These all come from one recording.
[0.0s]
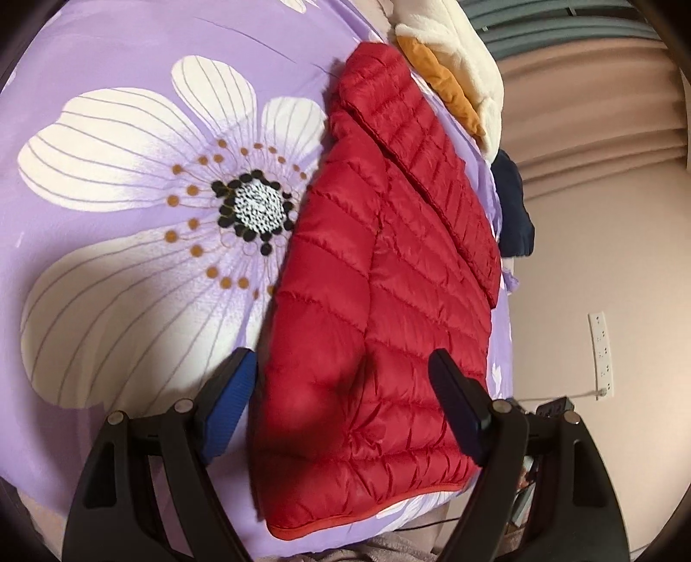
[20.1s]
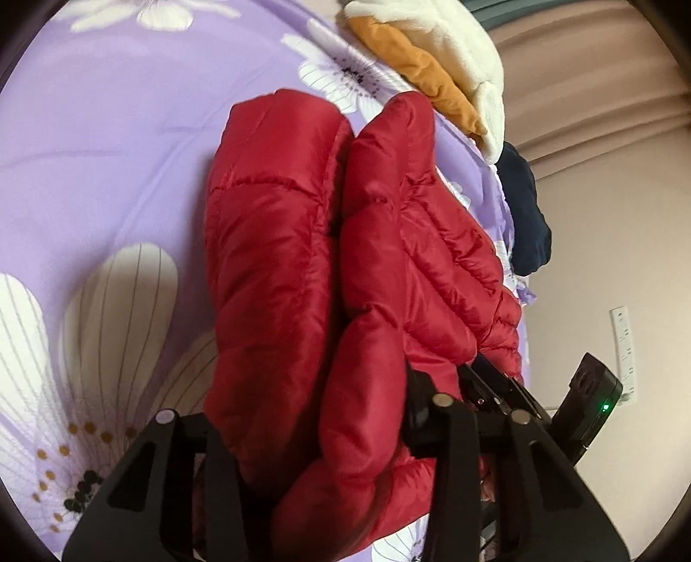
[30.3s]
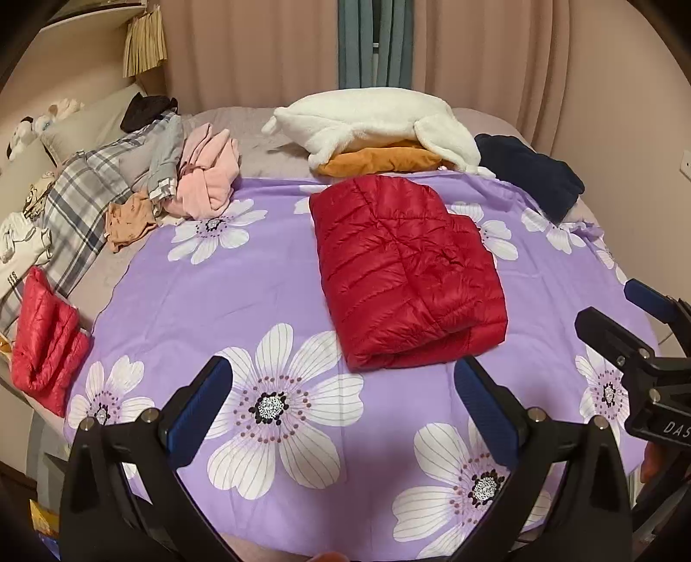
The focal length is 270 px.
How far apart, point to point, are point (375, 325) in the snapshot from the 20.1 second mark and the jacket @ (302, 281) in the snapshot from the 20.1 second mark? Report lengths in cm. 2.7
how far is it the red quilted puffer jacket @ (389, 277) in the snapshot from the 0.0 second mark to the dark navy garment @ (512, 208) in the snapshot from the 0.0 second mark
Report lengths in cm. 67.2
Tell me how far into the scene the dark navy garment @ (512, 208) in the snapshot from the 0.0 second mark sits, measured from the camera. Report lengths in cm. 65.0
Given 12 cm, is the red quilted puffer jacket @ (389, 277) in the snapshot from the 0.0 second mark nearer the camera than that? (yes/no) no
